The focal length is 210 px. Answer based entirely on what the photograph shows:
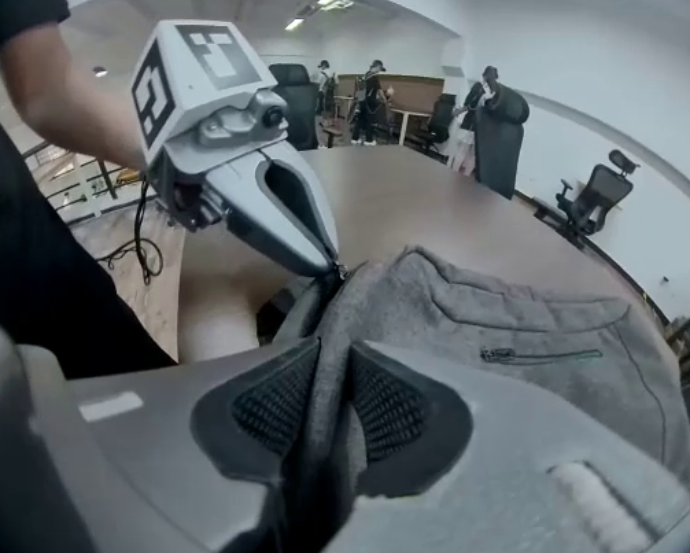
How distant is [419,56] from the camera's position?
2.276 meters

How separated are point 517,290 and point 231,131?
1.046 feet

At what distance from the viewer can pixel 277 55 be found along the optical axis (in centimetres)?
283.2

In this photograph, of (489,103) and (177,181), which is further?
(489,103)

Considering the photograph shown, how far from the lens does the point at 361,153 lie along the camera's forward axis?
2.006ft

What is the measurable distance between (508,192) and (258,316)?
131.2cm

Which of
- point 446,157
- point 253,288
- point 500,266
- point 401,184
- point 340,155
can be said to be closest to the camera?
point 253,288

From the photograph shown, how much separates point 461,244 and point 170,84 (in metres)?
0.402

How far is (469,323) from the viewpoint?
18.5 centimetres

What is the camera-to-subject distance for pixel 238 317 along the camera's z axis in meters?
0.210

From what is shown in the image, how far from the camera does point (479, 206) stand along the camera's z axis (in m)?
0.438

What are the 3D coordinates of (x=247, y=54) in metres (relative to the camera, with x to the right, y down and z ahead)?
(-0.068, -0.152, 0.085)

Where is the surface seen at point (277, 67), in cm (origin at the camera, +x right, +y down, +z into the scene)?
(-45.9, -141.2, 94.2)

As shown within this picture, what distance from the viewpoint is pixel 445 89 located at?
2.362 meters

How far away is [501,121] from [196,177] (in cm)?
120.5

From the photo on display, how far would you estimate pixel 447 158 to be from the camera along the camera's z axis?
2896 millimetres

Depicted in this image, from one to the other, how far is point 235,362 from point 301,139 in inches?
65.24

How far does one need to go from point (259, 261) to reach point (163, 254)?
1472mm

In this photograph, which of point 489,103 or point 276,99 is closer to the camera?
point 276,99

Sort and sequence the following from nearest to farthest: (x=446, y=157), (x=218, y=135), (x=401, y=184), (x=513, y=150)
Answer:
(x=218, y=135) → (x=401, y=184) → (x=513, y=150) → (x=446, y=157)

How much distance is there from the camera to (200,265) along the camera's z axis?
24.7cm

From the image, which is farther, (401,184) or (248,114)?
(401,184)

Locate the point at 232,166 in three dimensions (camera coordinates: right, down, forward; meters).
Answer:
(-0.072, -0.068, 0.109)
